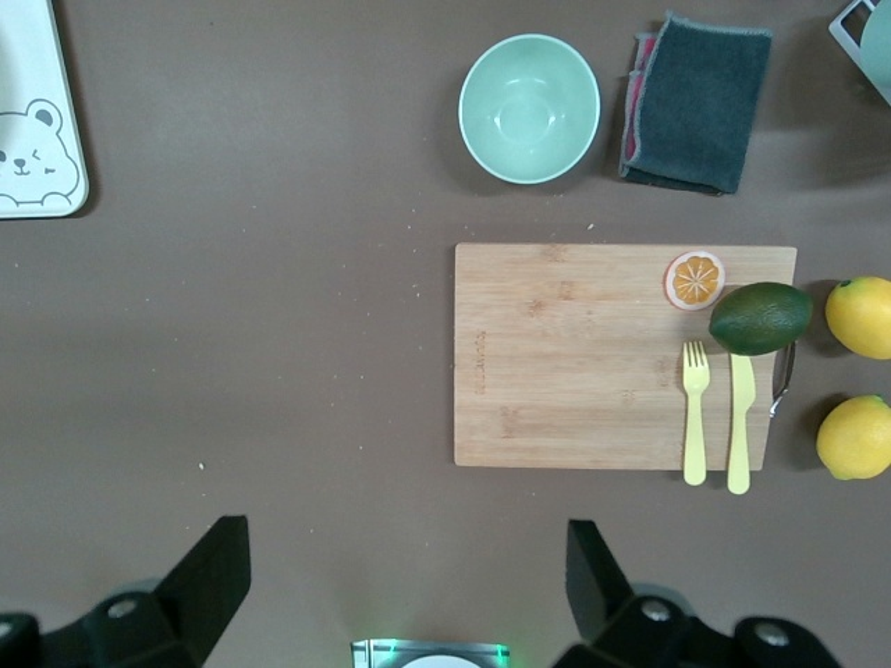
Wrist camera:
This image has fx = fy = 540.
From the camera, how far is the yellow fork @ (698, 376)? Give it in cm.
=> 53.6 centimetres
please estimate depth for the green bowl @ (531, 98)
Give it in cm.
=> 49.0 centimetres
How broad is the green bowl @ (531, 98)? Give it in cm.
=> 12.1 centimetres
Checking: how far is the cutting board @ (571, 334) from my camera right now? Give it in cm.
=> 54.3 centimetres
